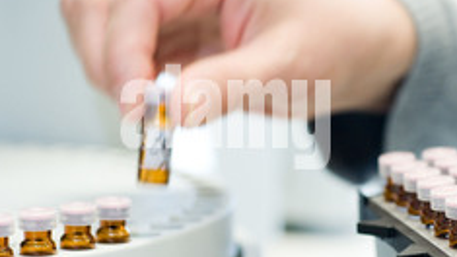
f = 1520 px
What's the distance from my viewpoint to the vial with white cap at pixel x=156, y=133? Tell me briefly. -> I'd estimate 45.4 centimetres.
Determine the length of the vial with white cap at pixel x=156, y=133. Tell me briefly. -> Somewhere around 3.4 centimetres.
